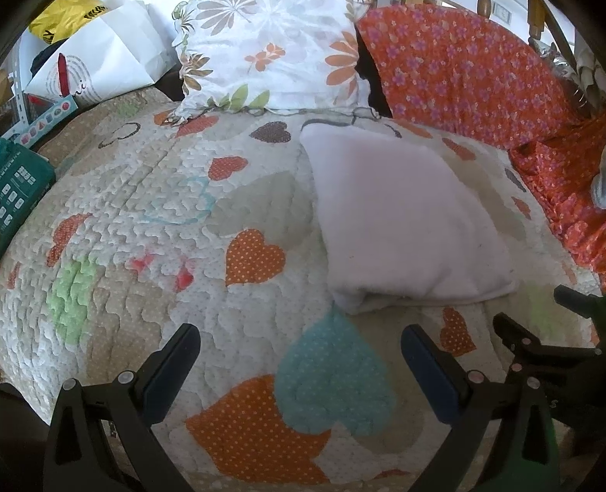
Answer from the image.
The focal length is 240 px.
- Distance of the spot at column 445, row 428 from the lens?
- 11.0 centimetres from the camera.
- From where this photo was taken, how far away is the spot at column 281, row 90?
- Close to 39.6 centimetres.
- What's the camera's distance to the spot at column 194, row 98?
- I'd estimate 39.1 centimetres.
- Say which is nearer to the lens: the spot at column 455, row 105 or the spot at column 123, row 258.
- The spot at column 123, row 258 is closer.
- Please tell me the depth of the spot at column 423, row 209 as seen from the camera.
- Depth: 19.8 centimetres.
